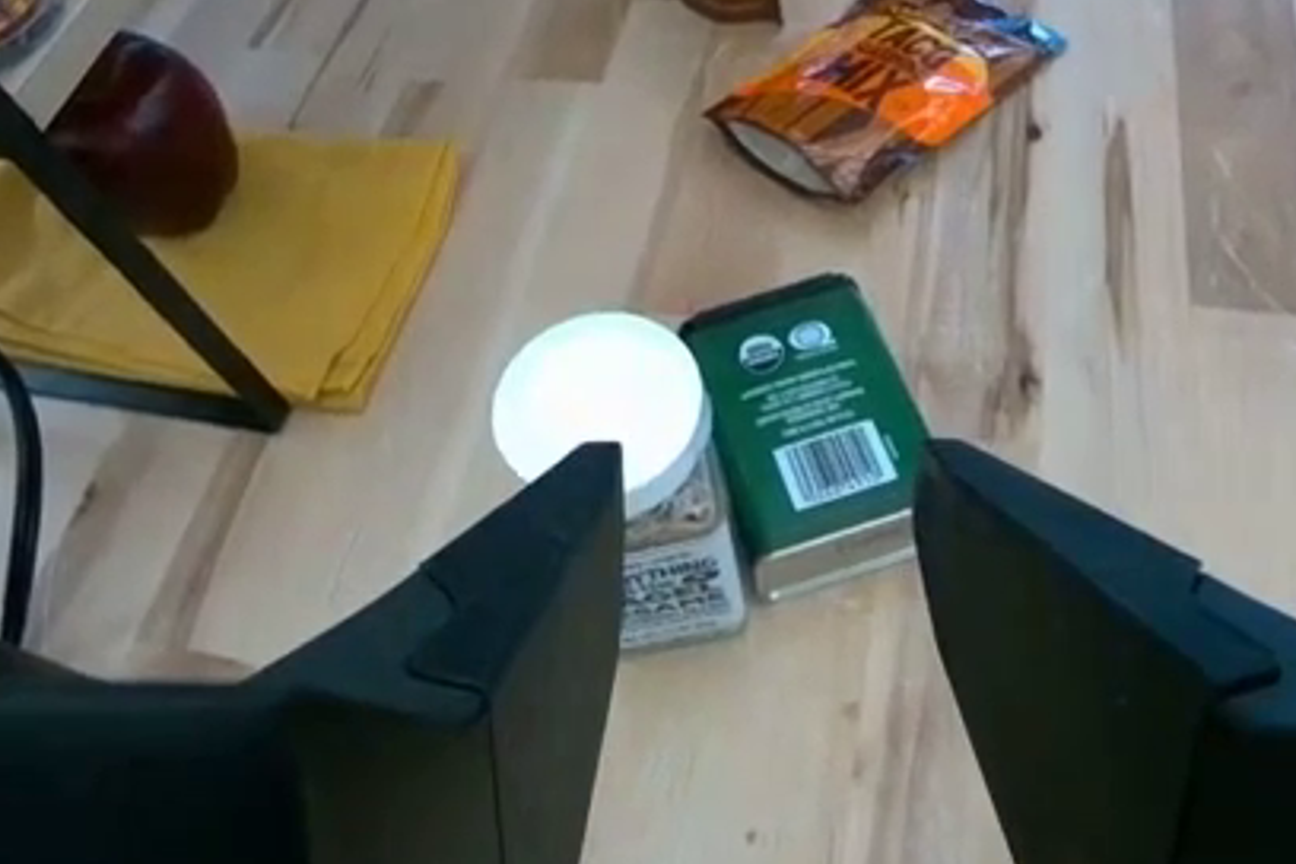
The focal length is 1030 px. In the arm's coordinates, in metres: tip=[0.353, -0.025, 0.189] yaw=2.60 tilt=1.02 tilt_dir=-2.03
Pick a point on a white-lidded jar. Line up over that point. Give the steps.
White-lidded jar: pixel (598, 385)
Where the gripper would land: (794, 859)
Gap right in the picture ≈ -0.032 m
Gap up in the picture ≈ 0.071 m
Picture right, in the arm's axes = (cos(yaw), sin(yaw)) = (cos(2.60), sin(2.60)) = (-0.857, 0.516)
Picture up, in the arm's axes = (-sin(yaw), cos(yaw)) = (-0.516, -0.857)
Move = gap right × picture right + gap up × picture up = -0.032 × (-0.857, 0.516) + 0.071 × (-0.516, -0.857) = (-0.009, -0.077) m
Target = tip + move = (0.353, -0.025) + (-0.009, -0.077) = (0.344, -0.102) m
Distance to move = √((-0.009)² + (-0.077)²) = 0.078 m
Lined up already (within 0.02 m)? 0.078 ≥ 0.02, so no
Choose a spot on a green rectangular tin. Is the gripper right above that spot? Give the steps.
Green rectangular tin: pixel (817, 417)
Where the gripper would land: (794, 859)
Gap right in the picture ≈ 0.017 m
Gap up in the picture ≈ 0.104 m
Picture right, in the arm's axes = (cos(yaw), sin(yaw)) = (cos(2.60), sin(2.60)) = (-0.857, 0.516)
Picture up, in the arm's axes = (-sin(yaw), cos(yaw)) = (-0.516, -0.857)
Move = gap right × picture right + gap up × picture up = 0.017 × (-0.857, 0.516) + 0.104 × (-0.516, -0.857) = (-0.068, -0.080) m
Target = tip + move = (0.353, -0.025) + (-0.068, -0.080) = (0.285, -0.105) m
Distance to move = √((-0.068)² + (-0.080)²) = 0.105 m
Lined up (within 0.02 m)? 0.105 ≥ 0.02, so no
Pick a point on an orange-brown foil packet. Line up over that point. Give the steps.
Orange-brown foil packet: pixel (894, 77)
Where the gripper would land: (794, 859)
Gap right in the picture ≈ 0.058 m
Gap up in the picture ≈ 0.254 m
Picture right, in the arm's axes = (cos(yaw), sin(yaw)) = (cos(2.60), sin(2.60)) = (-0.857, 0.516)
Picture up, in the arm's axes = (-sin(yaw), cos(yaw)) = (-0.516, -0.857)
Move = gap right × picture right + gap up × picture up = 0.058 × (-0.857, 0.516) + 0.254 × (-0.516, -0.857) = (-0.181, -0.188) m
Target = tip + move = (0.353, -0.025) + (-0.181, -0.188) = (0.172, -0.213) m
Distance to move = √((-0.181)² + (-0.188)²) = 0.261 m
Lined up already (within 0.02 m)? 0.261 ≥ 0.02, so no
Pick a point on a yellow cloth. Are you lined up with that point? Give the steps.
Yellow cloth: pixel (309, 262)
Where the gripper would land: (794, 859)
Gap right in the picture ≈ -0.164 m
Gap up in the picture ≈ 0.203 m
Picture right, in the arm's axes = (cos(yaw), sin(yaw)) = (cos(2.60), sin(2.60)) = (-0.857, 0.516)
Picture up, in the arm's axes = (-sin(yaw), cos(yaw)) = (-0.516, -0.857)
Move = gap right × picture right + gap up × picture up = -0.164 × (-0.857, 0.516) + 0.203 × (-0.516, -0.857) = (0.036, -0.259) m
Target = tip + move = (0.353, -0.025) + (0.036, -0.259) = (0.389, -0.284) m
Distance to move = √(0.036² + (-0.259)²) = 0.261 m
Lined up (within 0.02 m)? 0.261 ≥ 0.02, so no
